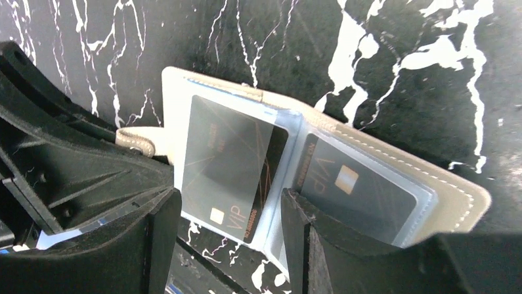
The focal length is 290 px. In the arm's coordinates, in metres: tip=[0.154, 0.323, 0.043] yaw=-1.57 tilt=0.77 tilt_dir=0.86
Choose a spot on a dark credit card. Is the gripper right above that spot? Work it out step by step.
Dark credit card: at (236, 144)
Where the gripper would land: (243, 185)
Offset right in the picture ≈ -0.003 m
Offset up in the picture ≈ 0.024 m
Picture right, in the arm's axes = (cos(yaw), sin(yaw)) = (cos(-1.57), sin(-1.57)) = (0.001, -1.000)
Picture up, in the arm's axes = (-sin(yaw), cos(yaw)) = (1.000, 0.001)
Move = offset right × picture right + offset up × picture up = -0.003 × (0.001, -1.000) + 0.024 × (1.000, 0.001) = (0.024, 0.003) m
New position = tip + move = (0.154, 0.323) + (0.024, 0.003) = (0.178, 0.326) m
Length of the move = √(0.024² + 0.003²) = 0.024 m
Lined up (within 0.02 m)? 0.024 ≥ 0.02, so no
